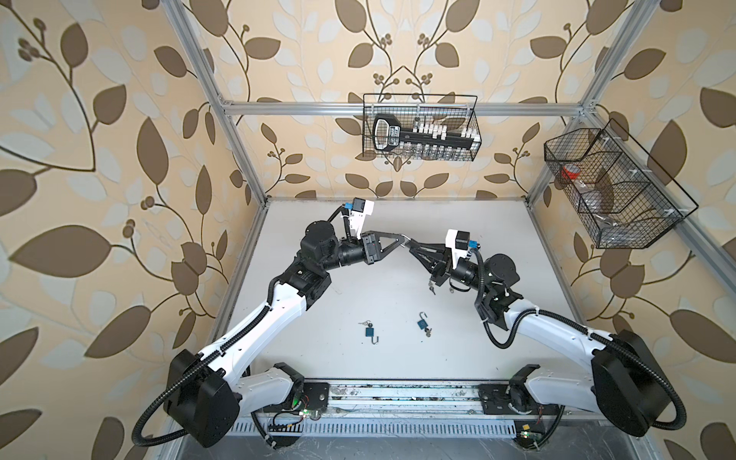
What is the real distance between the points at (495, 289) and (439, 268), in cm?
12.6
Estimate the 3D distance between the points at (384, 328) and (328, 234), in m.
0.460
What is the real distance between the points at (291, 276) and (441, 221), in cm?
76.0
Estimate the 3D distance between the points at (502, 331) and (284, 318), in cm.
45.7
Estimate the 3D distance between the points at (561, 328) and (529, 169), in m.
0.814
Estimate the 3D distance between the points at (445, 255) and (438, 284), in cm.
7.3
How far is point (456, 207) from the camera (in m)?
1.228
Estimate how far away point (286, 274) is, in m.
0.561
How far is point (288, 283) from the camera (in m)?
0.543
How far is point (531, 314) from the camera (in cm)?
55.4
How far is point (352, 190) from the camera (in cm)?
123.7
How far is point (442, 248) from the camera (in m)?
0.656
